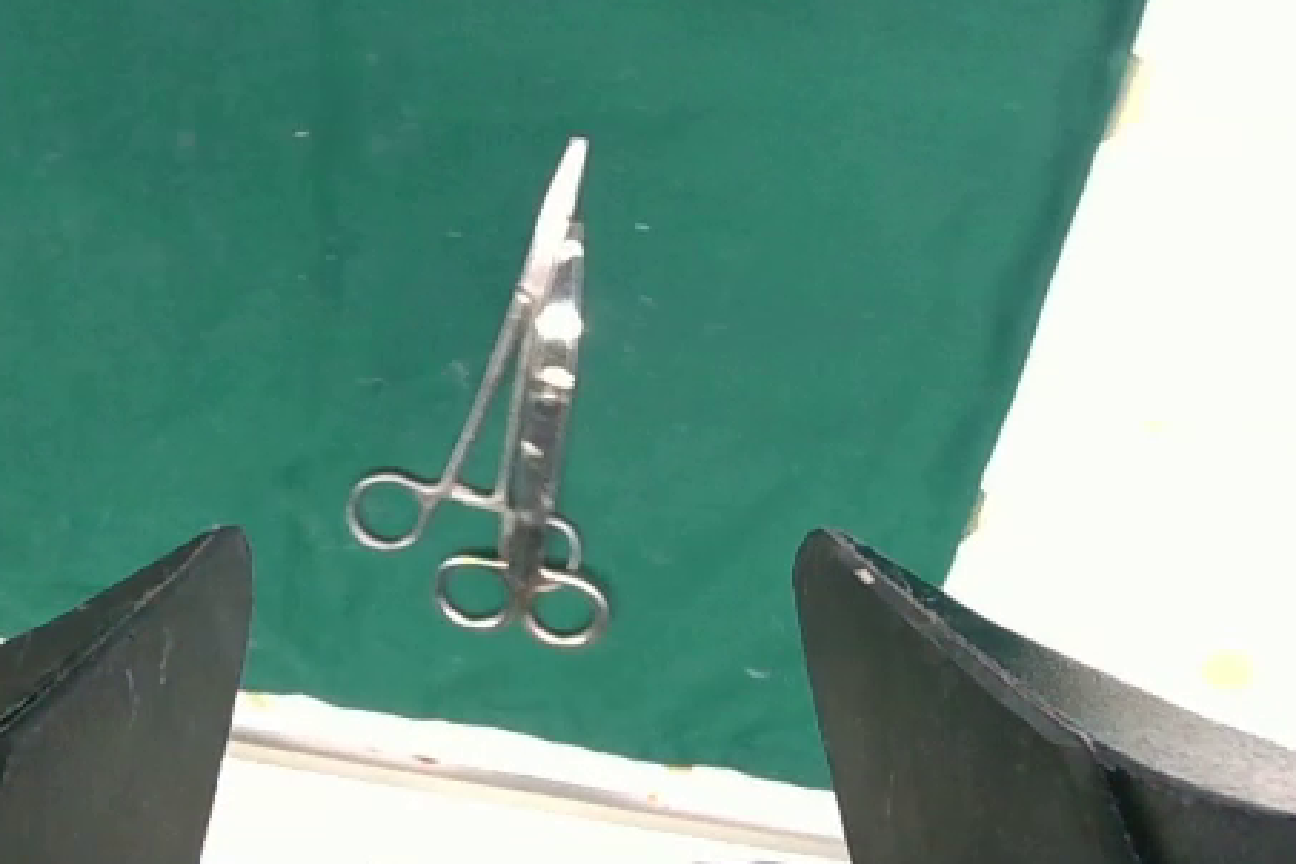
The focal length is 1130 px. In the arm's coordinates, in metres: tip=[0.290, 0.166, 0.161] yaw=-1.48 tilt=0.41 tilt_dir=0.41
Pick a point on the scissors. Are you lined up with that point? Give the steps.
Scissors: at (545, 318)
Going straight down, the gripper lands at: (609, 206)
Offset right in the picture ≈ -0.016 m
Offset up in the picture ≈ -0.031 m
Picture right, in the arm's axes = (cos(yaw), sin(yaw)) = (cos(-1.48), sin(-1.48)) = (0.091, -0.996)
Picture up, in the arm's axes = (-sin(yaw), cos(yaw)) = (0.996, 0.091)
Move = offset right * picture right + offset up * picture up = -0.016 * (0.091, -0.996) + (-0.031) * (0.996, 0.091) = (-0.032, 0.013) m
Goal = tip + move = (0.290, 0.166) + (-0.032, 0.013) = (0.258, 0.179) m
Length of the move = sqrt((-0.032)^2 + 0.013^2) = 0.035 m
Lined up (within 0.02 m)? 0.035 >= 0.02, so no
